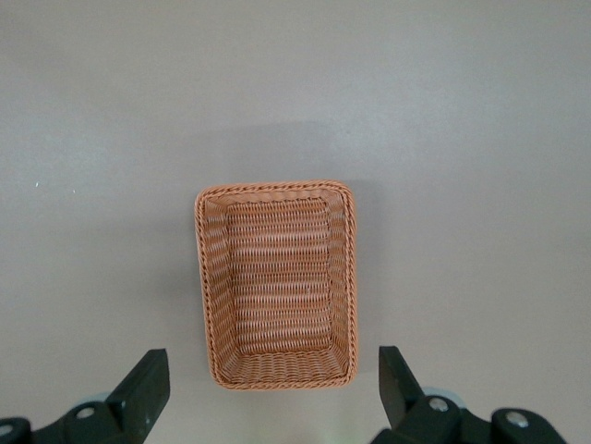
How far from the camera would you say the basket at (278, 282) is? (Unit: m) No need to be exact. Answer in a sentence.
Relative to the camera, the basket at (278, 282) sits at a depth of 0.62 meters.
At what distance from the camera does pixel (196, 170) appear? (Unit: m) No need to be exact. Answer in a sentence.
From the viewpoint of this photo, pixel (196, 170) is 0.60 meters away.
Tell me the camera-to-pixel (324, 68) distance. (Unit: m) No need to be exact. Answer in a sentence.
Seen from the camera, pixel (324, 68) lies at a depth of 0.57 meters.
